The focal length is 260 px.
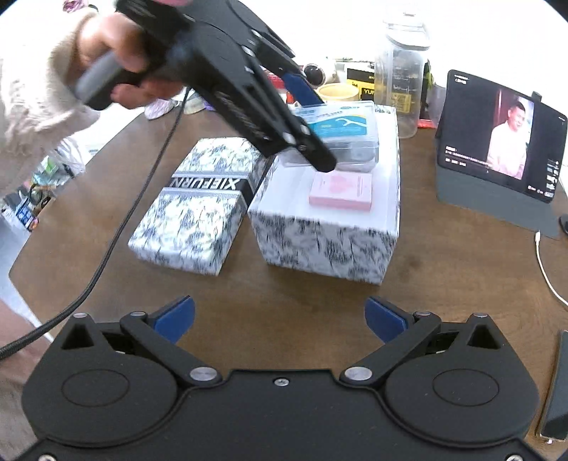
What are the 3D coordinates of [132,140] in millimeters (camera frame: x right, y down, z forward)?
(-473, -297, 715)

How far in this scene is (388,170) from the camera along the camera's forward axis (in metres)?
0.289

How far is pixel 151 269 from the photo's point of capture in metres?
0.383

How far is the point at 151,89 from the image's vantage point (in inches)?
5.08

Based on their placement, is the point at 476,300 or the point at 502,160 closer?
the point at 476,300

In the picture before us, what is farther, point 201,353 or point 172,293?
point 172,293

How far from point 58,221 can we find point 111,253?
324mm

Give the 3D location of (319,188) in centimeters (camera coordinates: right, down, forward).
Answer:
(4.1, -4.8, 27.5)

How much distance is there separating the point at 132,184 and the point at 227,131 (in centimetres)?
26.5

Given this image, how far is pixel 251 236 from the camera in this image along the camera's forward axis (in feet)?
1.288

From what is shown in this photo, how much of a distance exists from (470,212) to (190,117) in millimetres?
761

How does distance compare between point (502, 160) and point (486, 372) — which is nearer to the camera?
point (486, 372)

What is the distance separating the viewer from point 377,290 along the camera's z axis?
310 millimetres

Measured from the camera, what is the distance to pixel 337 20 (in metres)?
0.476

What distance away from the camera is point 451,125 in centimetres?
38.2

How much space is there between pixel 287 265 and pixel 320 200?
0.112 meters

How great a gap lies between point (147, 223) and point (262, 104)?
0.344 metres

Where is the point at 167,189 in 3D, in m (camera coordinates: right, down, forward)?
(-0.203, -0.080, 0.441)

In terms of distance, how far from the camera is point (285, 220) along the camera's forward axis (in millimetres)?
269

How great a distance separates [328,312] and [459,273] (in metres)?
0.192

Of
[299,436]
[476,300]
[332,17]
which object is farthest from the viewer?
[332,17]

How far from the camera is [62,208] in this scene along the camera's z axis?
0.573 metres

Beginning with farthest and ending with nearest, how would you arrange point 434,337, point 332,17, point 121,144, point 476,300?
point 121,144, point 332,17, point 476,300, point 434,337
